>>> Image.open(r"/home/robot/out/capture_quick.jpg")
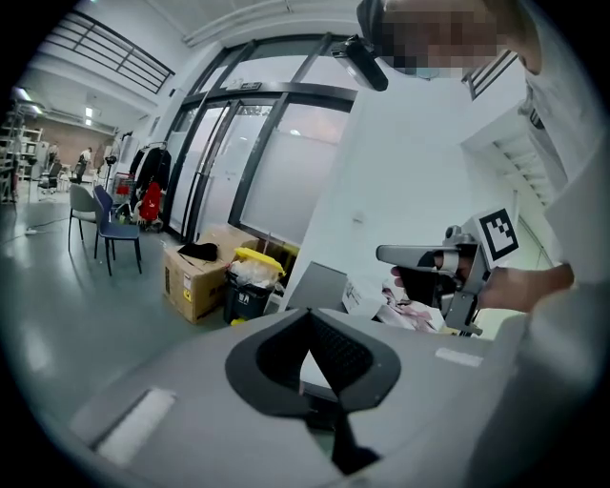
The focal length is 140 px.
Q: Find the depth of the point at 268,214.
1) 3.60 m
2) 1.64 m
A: 2) 1.64 m
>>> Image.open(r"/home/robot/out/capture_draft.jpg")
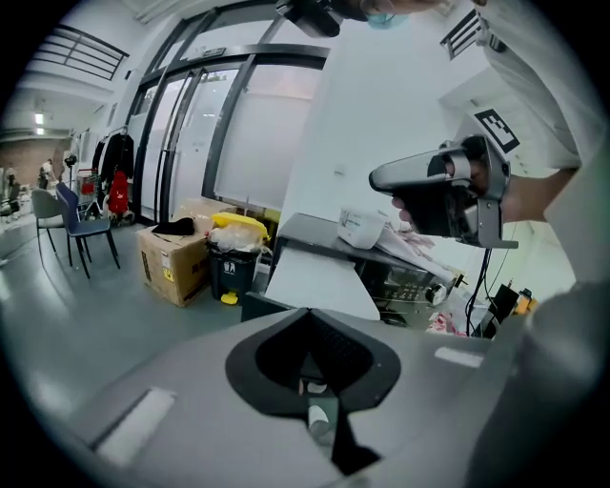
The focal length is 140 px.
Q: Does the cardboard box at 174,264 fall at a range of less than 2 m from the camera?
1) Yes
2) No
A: 1) Yes
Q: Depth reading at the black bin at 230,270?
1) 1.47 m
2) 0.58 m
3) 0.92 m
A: 3) 0.92 m
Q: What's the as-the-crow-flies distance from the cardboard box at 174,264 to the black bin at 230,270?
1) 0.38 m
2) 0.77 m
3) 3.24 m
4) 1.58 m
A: 1) 0.38 m
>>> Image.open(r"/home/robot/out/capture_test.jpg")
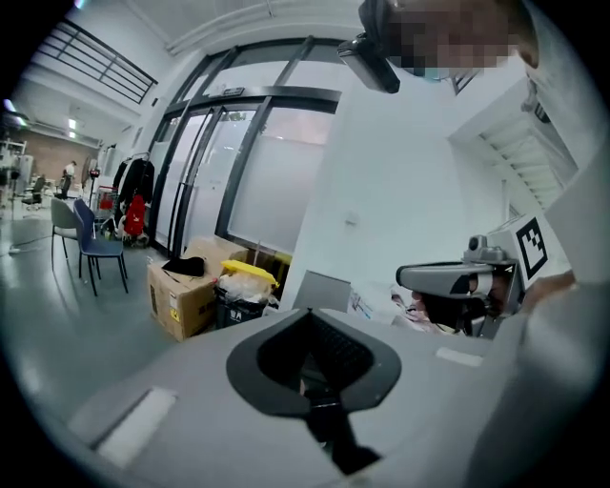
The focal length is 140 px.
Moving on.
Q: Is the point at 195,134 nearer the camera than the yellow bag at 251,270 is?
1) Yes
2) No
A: 2) No
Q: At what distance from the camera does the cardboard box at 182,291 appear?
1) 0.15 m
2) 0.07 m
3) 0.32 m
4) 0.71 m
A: 4) 0.71 m
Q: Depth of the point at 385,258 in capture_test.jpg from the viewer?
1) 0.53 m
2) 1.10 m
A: 2) 1.10 m
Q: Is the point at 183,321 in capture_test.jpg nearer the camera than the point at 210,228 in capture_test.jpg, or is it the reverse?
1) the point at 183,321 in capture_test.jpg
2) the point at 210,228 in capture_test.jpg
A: 1) the point at 183,321 in capture_test.jpg
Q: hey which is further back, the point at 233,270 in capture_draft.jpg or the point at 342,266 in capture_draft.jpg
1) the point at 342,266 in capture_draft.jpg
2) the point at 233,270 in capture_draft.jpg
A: 2) the point at 233,270 in capture_draft.jpg
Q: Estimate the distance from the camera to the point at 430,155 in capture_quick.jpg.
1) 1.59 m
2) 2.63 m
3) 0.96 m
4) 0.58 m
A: 3) 0.96 m
